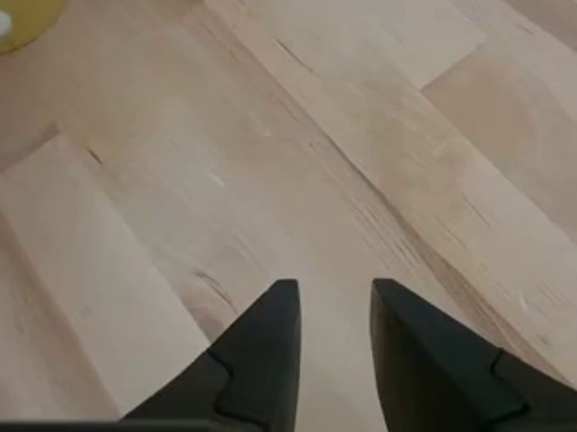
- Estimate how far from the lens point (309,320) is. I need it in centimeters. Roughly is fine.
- It's roughly 23 cm from the lens.
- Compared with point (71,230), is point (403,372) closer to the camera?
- Yes
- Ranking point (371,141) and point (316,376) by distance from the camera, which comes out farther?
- Looks like point (371,141).
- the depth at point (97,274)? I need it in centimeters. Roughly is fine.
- Its depth is about 24 cm.
